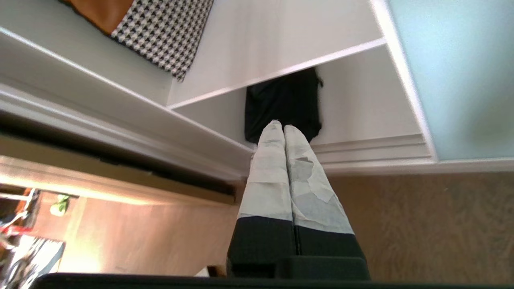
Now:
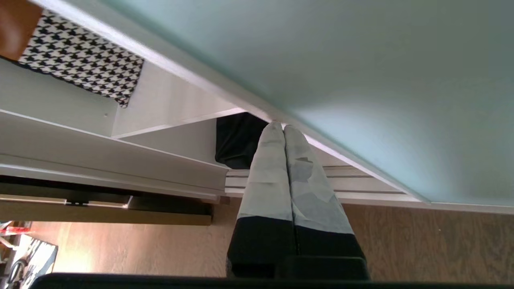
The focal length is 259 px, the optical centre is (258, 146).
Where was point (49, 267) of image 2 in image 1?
[54, 264]
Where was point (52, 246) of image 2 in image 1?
[59, 243]
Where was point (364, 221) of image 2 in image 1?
[380, 188]
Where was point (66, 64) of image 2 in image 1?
[145, 38]
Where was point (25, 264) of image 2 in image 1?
[27, 263]
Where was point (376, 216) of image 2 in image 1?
[390, 183]
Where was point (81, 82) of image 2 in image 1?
[152, 55]
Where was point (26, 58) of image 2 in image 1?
[118, 30]
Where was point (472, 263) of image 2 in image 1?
[474, 214]
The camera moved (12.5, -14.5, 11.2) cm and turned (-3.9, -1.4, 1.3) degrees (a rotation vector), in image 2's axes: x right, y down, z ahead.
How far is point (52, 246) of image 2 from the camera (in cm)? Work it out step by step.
Same point in image 1: (59, 243)
Lens distortion: small
Corrected for the turn = (59, 243) rotated by (3.9, 1.4, -1.3) degrees = (75, 226)
Shift in x = 75 − 52 = 23 px
Pixels from centre = 75 − 258 = -183 px
Depth = (focal length × move right − pixels from centre × move ahead) ÷ shift = (259 × 12.5 − (-183) × 11.2) ÷ 23 = (3237.5 − (-2049.6)) ÷ 23 = 5287.1 ÷ 23 = 229.9 cm
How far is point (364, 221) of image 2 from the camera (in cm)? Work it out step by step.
Same point in image 1: (380, 188)
Lens distortion: small
Corrected for the turn = (380, 188) rotated by (3.9, 1.4, -1.3) degrees = (387, 168)
Shift in y = 168 − 221 = -53 px
Pixels from centre = 168 − 146 = 22 px
Depth = (focal length × move down − pixels from centre × move ahead) ÷ shift = (259 × (-14.5) − 22 × 11.2) ÷ (-53) = (-3755.5 − 246.4) ÷ (-53) = -4001.9 ÷ (-53) = 75.5 cm
